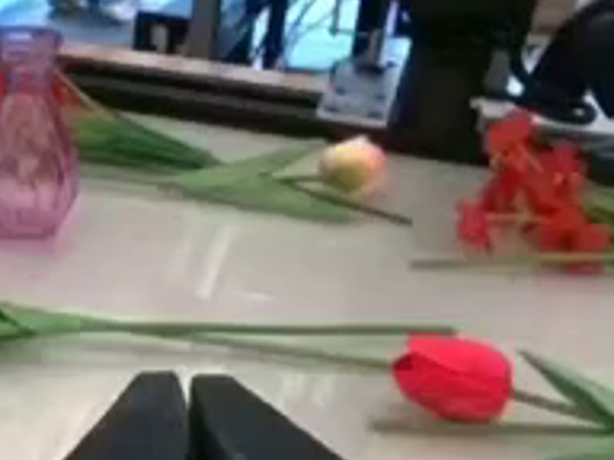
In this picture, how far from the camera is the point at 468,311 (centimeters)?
Roughly 54.6 cm

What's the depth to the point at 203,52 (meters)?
Roughly 2.095 m

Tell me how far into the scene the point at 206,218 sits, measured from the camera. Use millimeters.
Roughly 607 mm

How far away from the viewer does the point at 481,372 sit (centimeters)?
Roughly 43.3 cm

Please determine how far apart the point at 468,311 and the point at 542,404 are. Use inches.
Roughly 3.4 in

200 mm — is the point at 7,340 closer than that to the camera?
No

